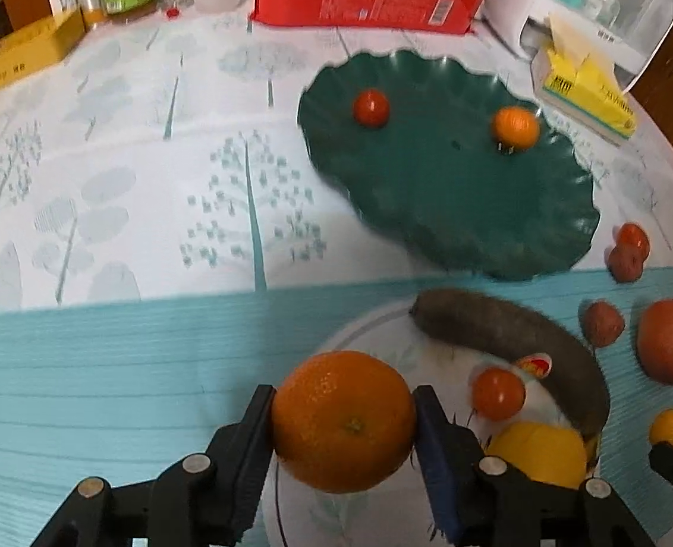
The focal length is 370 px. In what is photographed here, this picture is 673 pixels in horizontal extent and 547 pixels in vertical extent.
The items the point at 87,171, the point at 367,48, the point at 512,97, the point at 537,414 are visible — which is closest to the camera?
the point at 537,414

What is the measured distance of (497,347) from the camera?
0.172 metres

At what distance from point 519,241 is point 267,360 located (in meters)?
0.175

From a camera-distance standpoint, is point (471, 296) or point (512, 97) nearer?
point (471, 296)

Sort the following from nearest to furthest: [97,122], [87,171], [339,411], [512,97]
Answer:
[339,411]
[87,171]
[97,122]
[512,97]

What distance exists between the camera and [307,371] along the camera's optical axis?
0.102 metres

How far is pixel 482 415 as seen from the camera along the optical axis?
6.49 inches

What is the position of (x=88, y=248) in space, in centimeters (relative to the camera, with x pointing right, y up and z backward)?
(-15.5, 1.9, -19.1)

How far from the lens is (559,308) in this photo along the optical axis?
0.213m

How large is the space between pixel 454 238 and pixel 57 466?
26.2 cm

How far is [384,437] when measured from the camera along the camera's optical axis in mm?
92

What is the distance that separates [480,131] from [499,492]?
0.288 m

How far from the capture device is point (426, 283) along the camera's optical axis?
0.208 metres

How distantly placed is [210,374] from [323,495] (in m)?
0.080

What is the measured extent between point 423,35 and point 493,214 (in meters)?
0.297

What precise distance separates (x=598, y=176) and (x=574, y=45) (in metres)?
0.170

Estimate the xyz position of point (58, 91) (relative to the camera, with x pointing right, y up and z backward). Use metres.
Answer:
(-0.293, 0.202, -0.269)

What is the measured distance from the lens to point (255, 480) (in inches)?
3.11

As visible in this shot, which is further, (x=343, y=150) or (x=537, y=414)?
(x=343, y=150)

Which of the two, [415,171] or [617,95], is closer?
[415,171]

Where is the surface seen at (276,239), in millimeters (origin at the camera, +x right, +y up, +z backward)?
(-34, 20, -209)

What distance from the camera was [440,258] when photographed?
0.613 ft

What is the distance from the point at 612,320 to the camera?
0.185 meters
